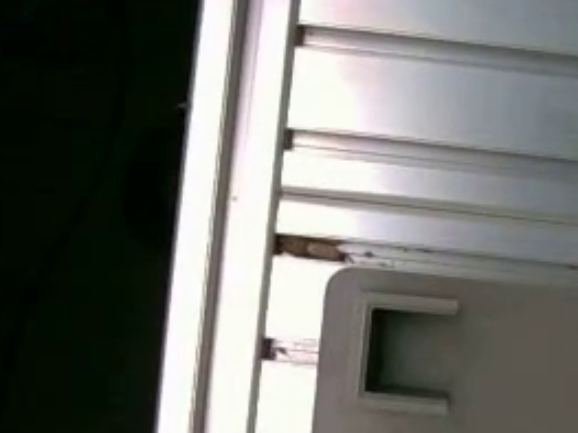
depth of point (x=146, y=42)
I need it in cm. Leave out the unit.
=> 123.7
please estimate depth for point (x=376, y=330)
I need it in cm. Leave out the unit.
=> 30.9
Looking at this photo, what's the depth of point (x=38, y=264) in cm? Leave out the unit.
=> 122.4
